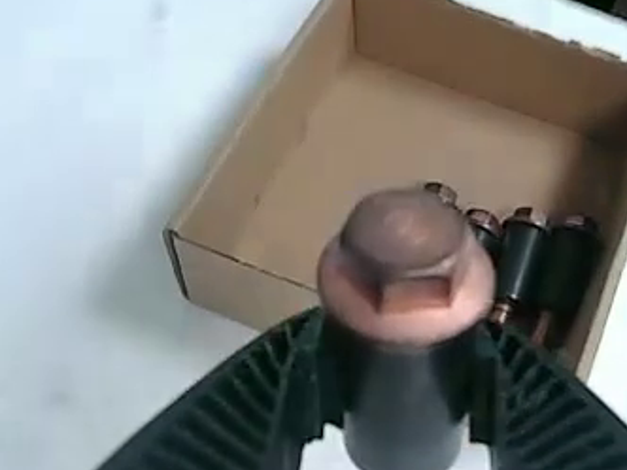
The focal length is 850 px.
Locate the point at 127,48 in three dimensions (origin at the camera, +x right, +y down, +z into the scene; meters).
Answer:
(-0.089, -0.091, 0.427)

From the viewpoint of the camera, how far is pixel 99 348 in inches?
13.29

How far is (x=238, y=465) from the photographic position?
3.94 inches

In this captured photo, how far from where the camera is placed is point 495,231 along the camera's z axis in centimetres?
34.4

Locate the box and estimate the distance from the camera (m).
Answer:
(378, 134), 0.391 m

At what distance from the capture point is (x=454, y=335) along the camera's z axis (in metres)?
0.11

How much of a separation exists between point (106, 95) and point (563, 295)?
228mm

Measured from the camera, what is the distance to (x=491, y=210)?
36.6 centimetres

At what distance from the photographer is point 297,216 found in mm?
368

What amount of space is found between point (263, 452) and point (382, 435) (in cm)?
3.1

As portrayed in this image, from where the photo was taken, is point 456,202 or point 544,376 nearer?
point 544,376

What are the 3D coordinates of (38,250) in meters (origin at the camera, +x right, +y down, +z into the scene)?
(-0.109, 0.006, 0.363)

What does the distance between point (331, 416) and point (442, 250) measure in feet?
0.12

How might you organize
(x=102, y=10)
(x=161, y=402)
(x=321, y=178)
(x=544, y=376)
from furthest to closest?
1. (x=102, y=10)
2. (x=321, y=178)
3. (x=161, y=402)
4. (x=544, y=376)

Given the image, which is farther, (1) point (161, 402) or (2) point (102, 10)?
(2) point (102, 10)

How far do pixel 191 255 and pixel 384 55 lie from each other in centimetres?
15.6

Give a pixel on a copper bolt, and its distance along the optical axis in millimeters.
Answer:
(406, 265), 107 millimeters

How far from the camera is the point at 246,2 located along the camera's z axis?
1.458ft

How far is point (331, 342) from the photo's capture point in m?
0.12

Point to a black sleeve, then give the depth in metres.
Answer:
(406,391), 0.120 metres
